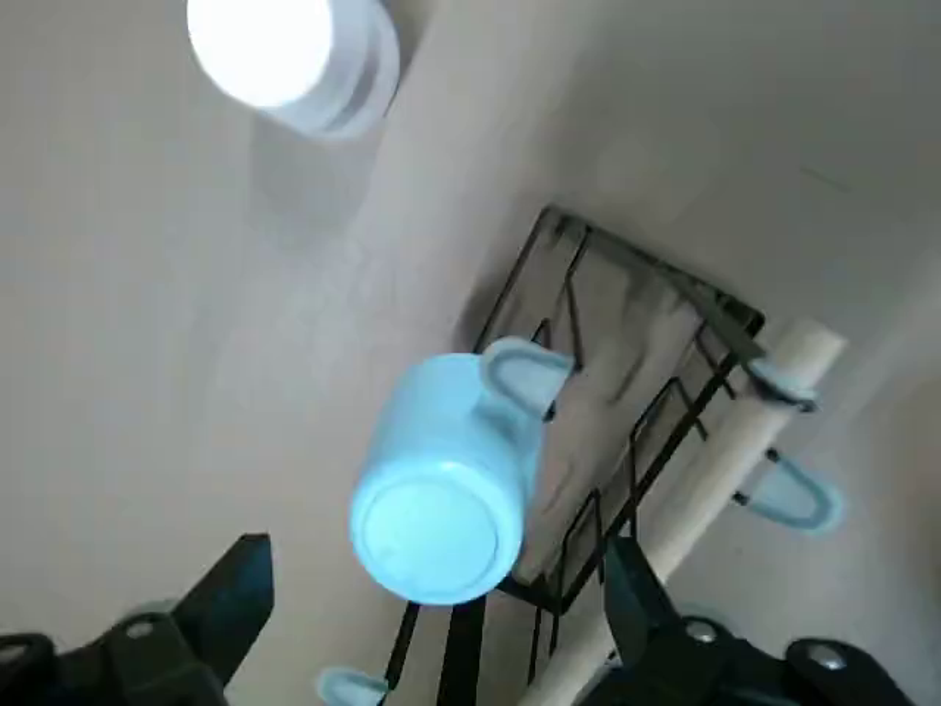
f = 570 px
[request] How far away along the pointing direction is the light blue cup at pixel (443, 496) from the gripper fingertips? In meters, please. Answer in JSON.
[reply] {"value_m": 0.021}
